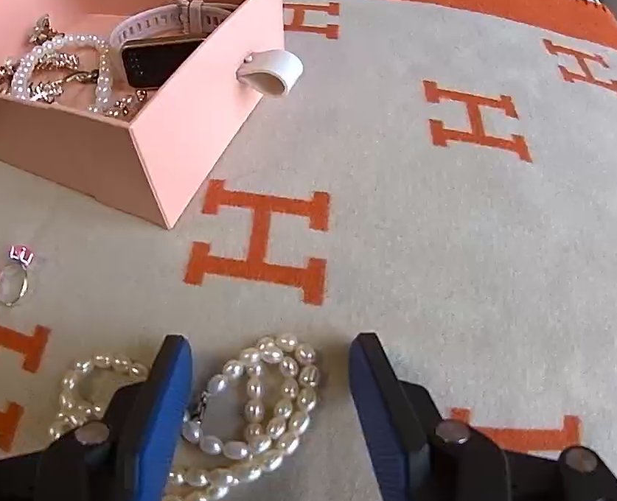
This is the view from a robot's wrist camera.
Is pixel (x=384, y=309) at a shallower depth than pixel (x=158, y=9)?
yes
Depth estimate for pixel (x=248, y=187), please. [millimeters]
165 millimeters
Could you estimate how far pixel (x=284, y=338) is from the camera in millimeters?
133 millimeters
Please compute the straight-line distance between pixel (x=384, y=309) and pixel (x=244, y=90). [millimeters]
102 millimeters
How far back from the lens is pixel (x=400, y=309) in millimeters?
140 millimeters
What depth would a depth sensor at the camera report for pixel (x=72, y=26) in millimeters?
234 millimeters
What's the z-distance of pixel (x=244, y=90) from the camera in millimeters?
173 millimeters
